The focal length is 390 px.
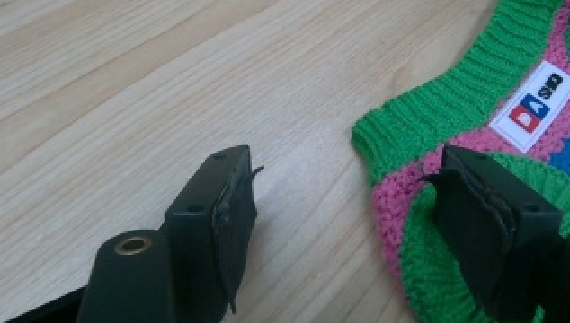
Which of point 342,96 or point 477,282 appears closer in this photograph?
point 477,282

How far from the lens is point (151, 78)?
5.41 inches

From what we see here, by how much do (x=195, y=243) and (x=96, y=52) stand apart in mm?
100

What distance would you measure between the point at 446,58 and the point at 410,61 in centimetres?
1.5

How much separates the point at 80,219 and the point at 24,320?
0.052 m

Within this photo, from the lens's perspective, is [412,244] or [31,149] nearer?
[412,244]

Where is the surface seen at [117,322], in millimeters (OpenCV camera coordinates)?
(-23, 22, 54)

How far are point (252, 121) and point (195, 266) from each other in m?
0.065

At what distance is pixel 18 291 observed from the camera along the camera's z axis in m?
0.103

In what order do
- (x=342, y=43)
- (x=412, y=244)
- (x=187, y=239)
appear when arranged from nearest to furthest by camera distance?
1. (x=187, y=239)
2. (x=412, y=244)
3. (x=342, y=43)

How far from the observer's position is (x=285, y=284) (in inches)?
4.05

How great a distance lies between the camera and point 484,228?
73 mm

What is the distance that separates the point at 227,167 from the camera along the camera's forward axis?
9.0 centimetres

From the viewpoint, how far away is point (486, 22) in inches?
6.05

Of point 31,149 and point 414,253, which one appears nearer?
point 414,253

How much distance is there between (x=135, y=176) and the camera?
0.390 feet

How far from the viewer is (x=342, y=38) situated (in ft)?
0.485

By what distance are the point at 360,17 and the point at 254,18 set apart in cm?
4.1

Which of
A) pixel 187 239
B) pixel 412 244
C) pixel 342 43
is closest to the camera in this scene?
pixel 187 239

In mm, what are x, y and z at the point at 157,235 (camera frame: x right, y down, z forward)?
(-23, 14, 72)

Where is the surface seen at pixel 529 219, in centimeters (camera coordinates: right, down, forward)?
(4.3, 1.0, 6.4)

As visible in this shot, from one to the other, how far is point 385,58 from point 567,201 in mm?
77

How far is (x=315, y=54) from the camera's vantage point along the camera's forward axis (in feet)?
0.472
